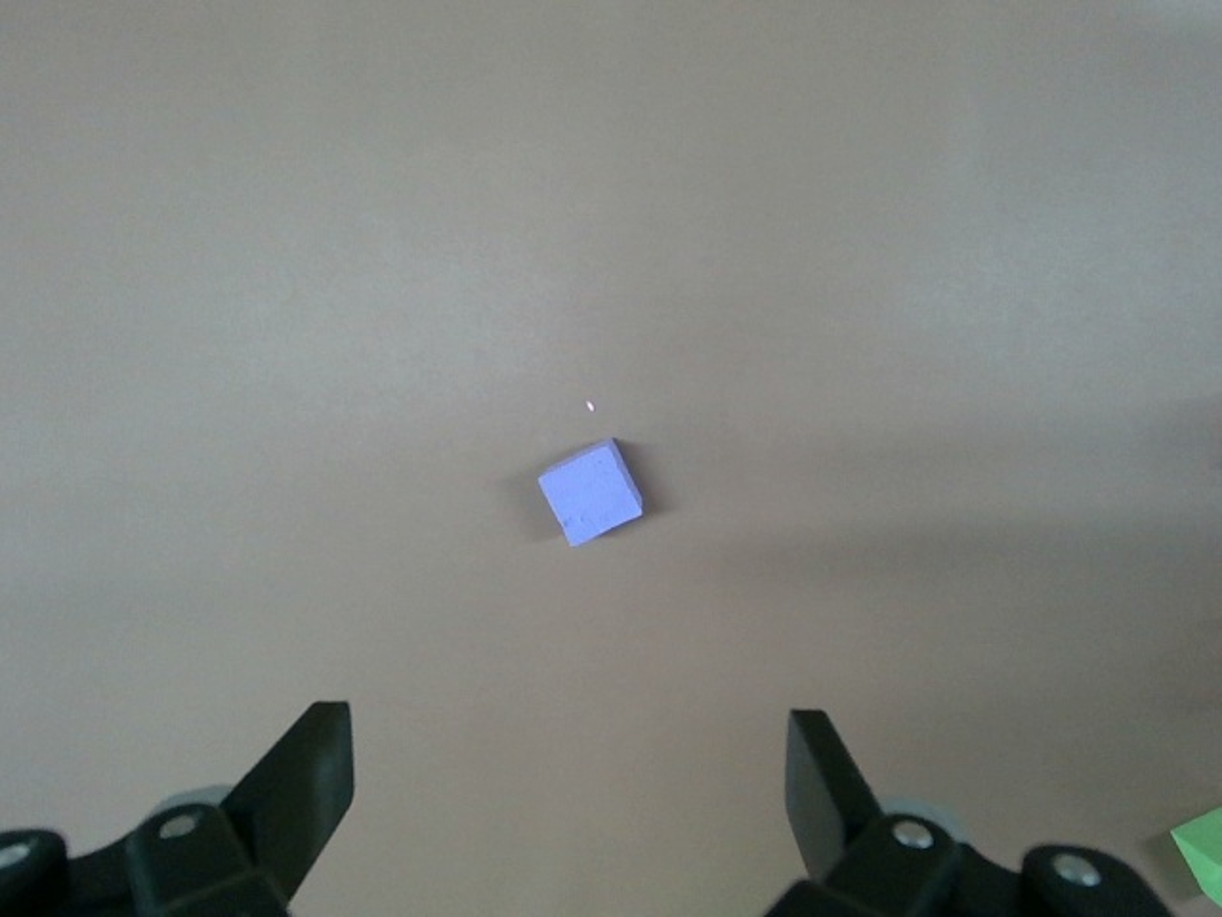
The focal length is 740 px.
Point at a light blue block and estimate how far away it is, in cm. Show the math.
Position in the image: (592, 491)
Edge pixels: (555, 511), (628, 474)
Size in the image = √((628 − 555)² + (511 − 474)²) = 82 px
Physical size ≈ 6.3 cm
Depth = focal length × physical size ÷ size in the image = 740 × 6.3 ÷ 82 = 56.9 cm
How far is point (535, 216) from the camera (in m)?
0.601
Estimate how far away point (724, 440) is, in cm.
61.6
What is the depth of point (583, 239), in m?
0.601
